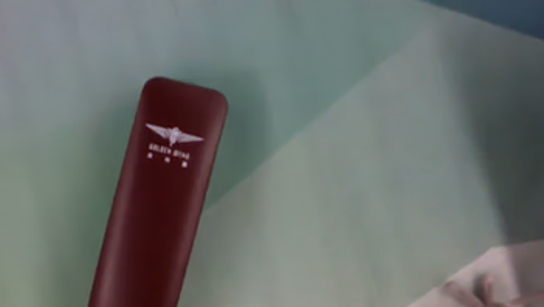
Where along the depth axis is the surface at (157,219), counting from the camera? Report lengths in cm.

Around 37.1 centimetres.

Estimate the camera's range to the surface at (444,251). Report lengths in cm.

Around 41.9 centimetres.

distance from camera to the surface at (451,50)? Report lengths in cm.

Around 41.1 centimetres.

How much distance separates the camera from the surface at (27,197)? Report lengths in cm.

Around 40.2 centimetres.

